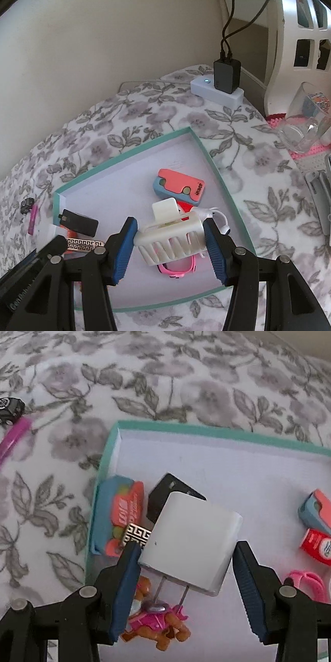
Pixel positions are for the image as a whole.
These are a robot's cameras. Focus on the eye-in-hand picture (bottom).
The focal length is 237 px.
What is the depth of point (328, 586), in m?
0.191
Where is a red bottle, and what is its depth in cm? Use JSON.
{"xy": [324, 547], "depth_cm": 19.7}
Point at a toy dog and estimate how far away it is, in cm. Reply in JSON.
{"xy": [159, 623], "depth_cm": 16.1}
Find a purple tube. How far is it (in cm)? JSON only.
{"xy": [9, 444], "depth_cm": 22.1}
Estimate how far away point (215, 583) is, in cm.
10.0
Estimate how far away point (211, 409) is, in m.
0.280
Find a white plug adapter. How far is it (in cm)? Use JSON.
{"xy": [194, 541], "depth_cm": 10.8}
